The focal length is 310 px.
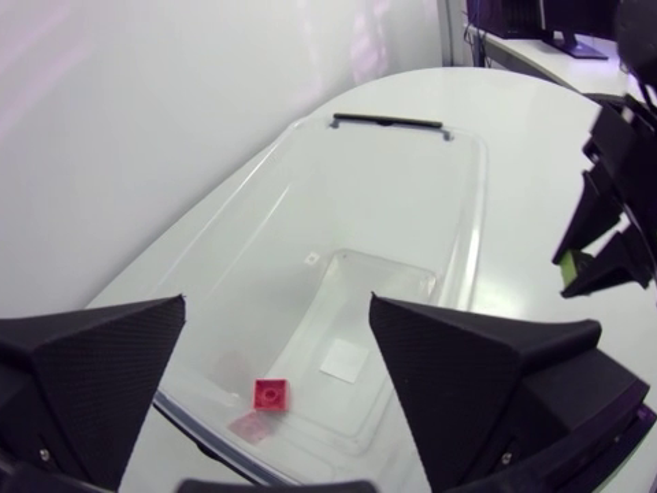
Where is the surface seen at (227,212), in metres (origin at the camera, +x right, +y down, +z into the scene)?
(-0.077, -0.026, 0.228)

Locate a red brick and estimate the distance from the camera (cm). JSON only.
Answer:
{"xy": [271, 395], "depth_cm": 28.2}

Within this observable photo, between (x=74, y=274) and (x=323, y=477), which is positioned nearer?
(x=323, y=477)

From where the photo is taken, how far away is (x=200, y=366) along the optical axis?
0.742 feet

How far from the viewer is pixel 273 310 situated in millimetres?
308

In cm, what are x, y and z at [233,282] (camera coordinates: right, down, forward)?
(-7.7, 3.0, 24.4)

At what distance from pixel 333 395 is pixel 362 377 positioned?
0.034 meters

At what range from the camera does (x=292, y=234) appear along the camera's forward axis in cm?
32.5

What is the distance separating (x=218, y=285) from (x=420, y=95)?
651mm

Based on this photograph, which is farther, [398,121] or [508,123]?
[508,123]

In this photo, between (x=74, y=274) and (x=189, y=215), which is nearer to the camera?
(x=74, y=274)

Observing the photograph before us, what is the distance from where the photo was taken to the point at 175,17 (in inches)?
13.79

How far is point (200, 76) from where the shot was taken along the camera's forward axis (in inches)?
17.36

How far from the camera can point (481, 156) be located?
0.697ft

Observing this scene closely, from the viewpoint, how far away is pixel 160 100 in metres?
0.404

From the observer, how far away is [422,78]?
28.02 inches

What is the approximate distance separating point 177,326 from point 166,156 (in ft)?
1.505

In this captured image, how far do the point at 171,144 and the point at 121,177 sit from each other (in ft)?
0.347
